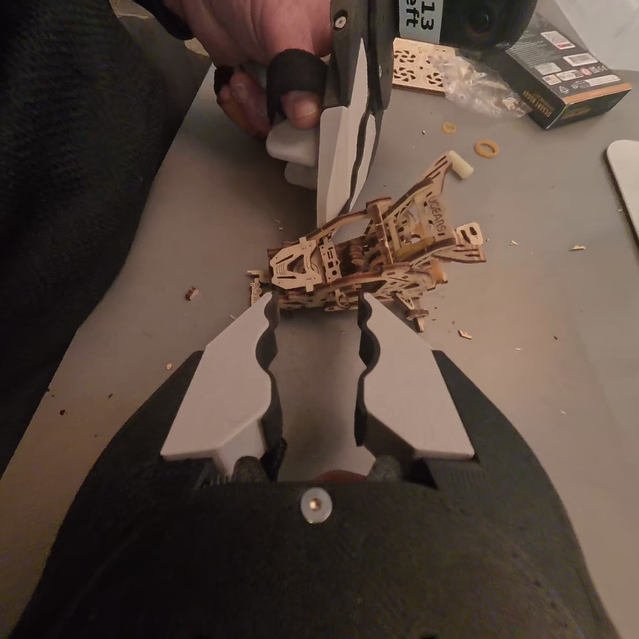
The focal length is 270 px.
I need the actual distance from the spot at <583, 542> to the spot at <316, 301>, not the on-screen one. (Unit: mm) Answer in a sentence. The real-world distance between the spot at <583, 542> and the spot at <316, 301> is approximately 188 mm.
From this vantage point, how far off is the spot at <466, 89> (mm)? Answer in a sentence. From where the picture was taken, the spot at <466, 89> is about 270 mm away.
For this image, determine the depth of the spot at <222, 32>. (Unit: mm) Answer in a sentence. Looking through the camera, the spot at <222, 32> is about 173 mm away.
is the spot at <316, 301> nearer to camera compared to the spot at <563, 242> Yes.
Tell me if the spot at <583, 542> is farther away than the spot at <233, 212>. No.
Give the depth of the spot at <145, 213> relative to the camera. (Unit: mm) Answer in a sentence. In this image, the depth of the spot at <145, 213> is roughly 196 mm.
